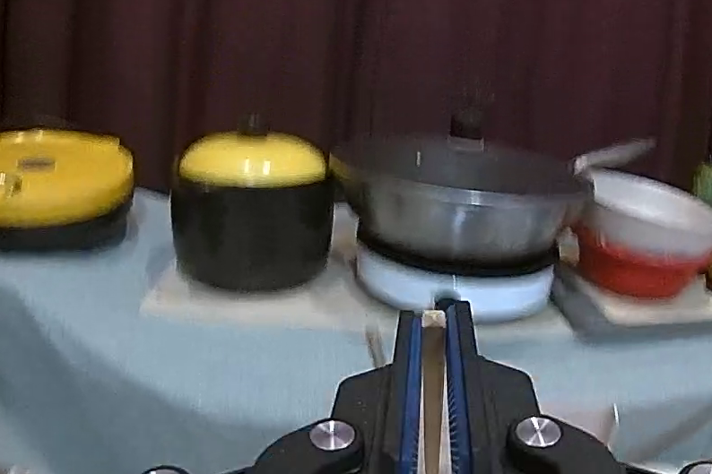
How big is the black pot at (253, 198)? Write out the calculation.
Physical size ≈ 21.2 cm
Edges: (252, 118), (252, 291)
Size in the image = 291 - 118 = 173 px
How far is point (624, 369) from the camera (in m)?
0.596
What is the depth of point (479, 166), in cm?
61.7
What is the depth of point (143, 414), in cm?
48.1
